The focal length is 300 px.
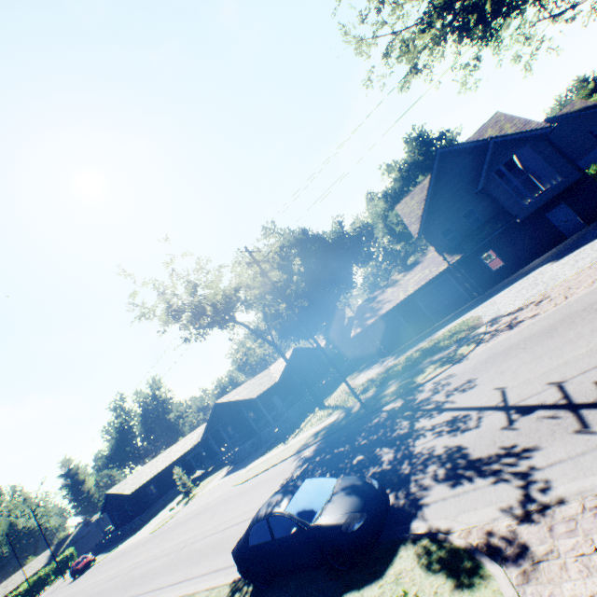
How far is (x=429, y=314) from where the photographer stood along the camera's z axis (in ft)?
86.6

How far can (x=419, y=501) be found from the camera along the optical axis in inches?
276

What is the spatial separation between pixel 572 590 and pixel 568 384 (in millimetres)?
4908

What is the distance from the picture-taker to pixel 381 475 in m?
9.33

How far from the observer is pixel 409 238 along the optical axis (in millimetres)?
61469

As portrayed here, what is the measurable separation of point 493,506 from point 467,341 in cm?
1101

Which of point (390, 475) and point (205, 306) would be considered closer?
point (390, 475)

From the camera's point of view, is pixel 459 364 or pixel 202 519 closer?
pixel 459 364

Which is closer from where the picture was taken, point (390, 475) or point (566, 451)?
point (566, 451)

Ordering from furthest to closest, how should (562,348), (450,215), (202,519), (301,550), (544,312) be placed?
1. (450,215)
2. (202,519)
3. (544,312)
4. (562,348)
5. (301,550)

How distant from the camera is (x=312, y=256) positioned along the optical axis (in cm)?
5928

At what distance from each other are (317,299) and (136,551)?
39.3 m

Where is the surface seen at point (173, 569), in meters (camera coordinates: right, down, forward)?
(-6.28, 13.56, 14.94)

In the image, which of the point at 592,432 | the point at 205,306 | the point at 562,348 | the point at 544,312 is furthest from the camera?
the point at 205,306

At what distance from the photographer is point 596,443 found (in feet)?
17.1

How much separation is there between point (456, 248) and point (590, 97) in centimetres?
6342

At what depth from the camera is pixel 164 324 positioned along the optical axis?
30641 millimetres

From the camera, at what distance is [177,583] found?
12.8 m

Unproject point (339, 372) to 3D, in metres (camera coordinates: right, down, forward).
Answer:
(2.31, 4.22, 17.00)

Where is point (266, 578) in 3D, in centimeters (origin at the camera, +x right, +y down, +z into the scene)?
(-84, 735, 783)

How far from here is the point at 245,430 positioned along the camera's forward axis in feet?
131

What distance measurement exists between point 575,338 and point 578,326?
0.72 meters

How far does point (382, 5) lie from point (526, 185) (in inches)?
896
